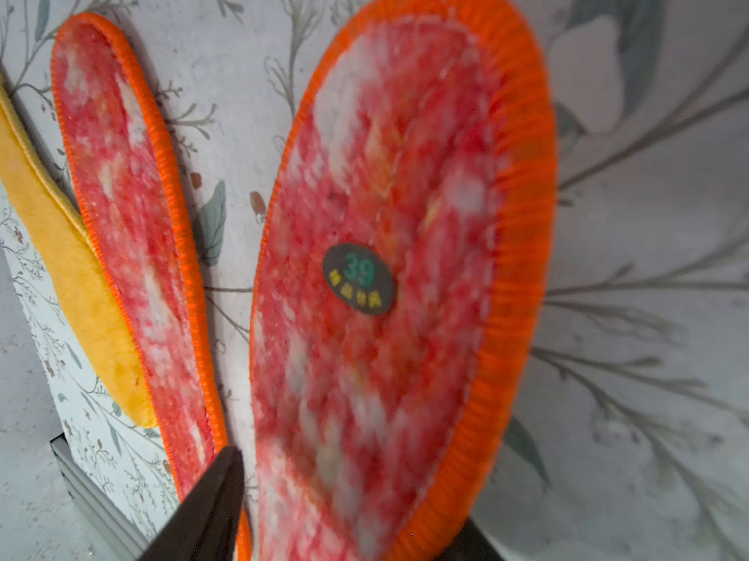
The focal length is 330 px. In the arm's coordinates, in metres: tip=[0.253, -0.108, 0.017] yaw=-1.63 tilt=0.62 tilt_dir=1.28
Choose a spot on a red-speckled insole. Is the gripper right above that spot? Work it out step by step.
Red-speckled insole: pixel (389, 238)
Spot straight below the gripper: (327, 461)
Error right in the image ≈ 0.015 m
Error up in the image ≈ 0.064 m
Image right, in the arm's axes = (cos(yaw), sin(yaw)) = (cos(-1.63), sin(-1.63)) = (-0.059, -0.998)
Image up, in the arm's axes = (-sin(yaw), cos(yaw)) = (0.998, -0.059)
Move = error right × image right + error up × image up = 0.015 × (-0.059, -0.998) + 0.064 × (0.998, -0.059) = (0.063, -0.019) m
New position = tip + move = (0.253, -0.108) + (0.063, -0.019) = (0.316, -0.127) m
Length of the move = √(0.063² + (-0.019)²) = 0.066 m
Lined up (within 0.02 m)? 0.066 ≥ 0.02, so no
